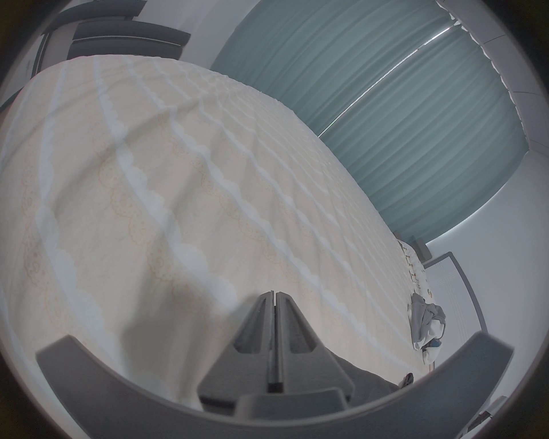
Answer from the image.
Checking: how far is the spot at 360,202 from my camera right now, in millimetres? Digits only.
656
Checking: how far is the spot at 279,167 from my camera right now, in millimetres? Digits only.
256
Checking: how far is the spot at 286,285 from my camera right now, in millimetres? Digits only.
133
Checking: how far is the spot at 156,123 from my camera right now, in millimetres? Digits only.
125
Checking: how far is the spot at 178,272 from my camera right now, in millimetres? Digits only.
83
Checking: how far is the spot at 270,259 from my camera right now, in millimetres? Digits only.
138
